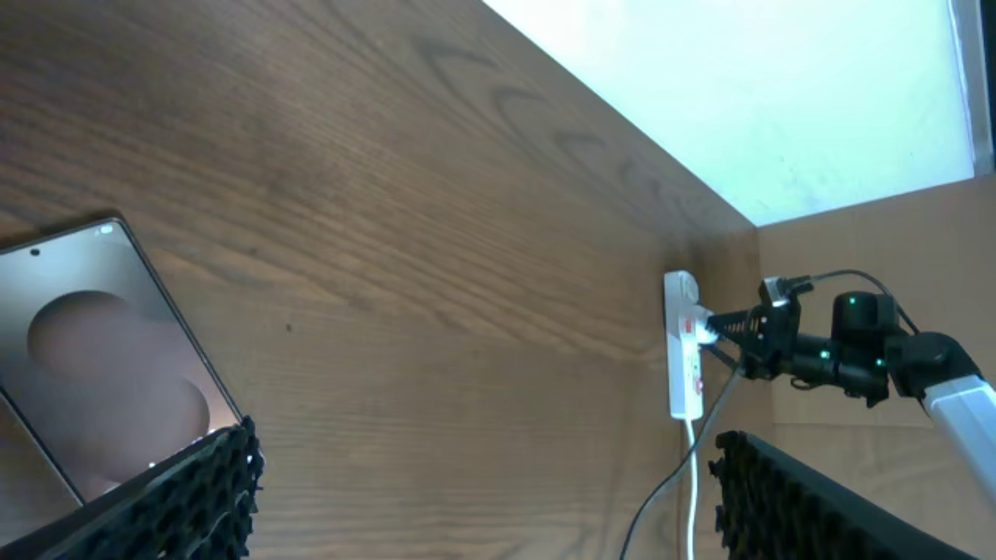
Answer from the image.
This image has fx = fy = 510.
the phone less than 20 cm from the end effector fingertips no
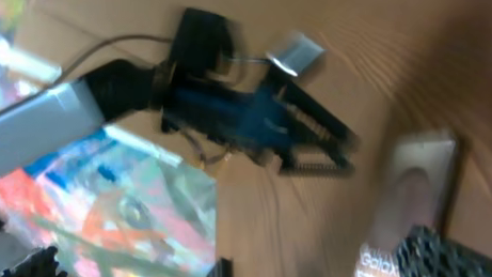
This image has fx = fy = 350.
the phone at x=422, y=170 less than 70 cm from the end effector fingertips yes
